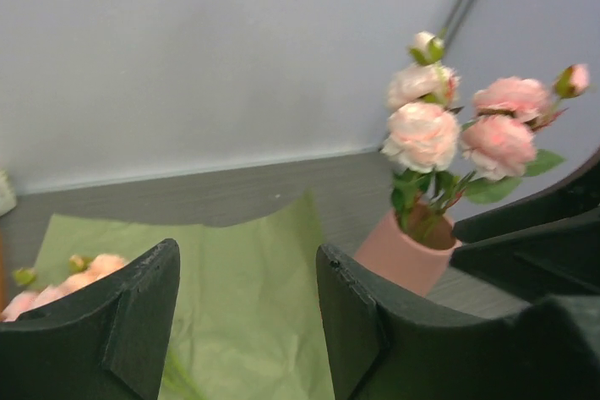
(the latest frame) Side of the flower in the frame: right.
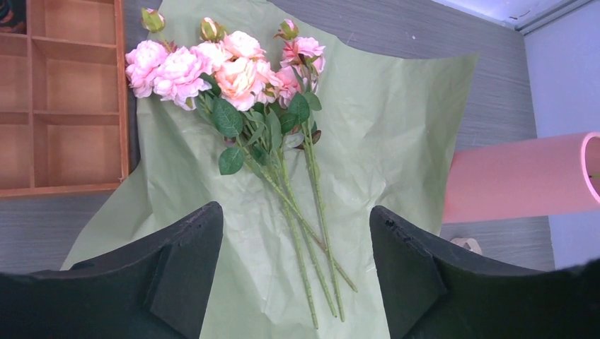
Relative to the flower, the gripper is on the right.
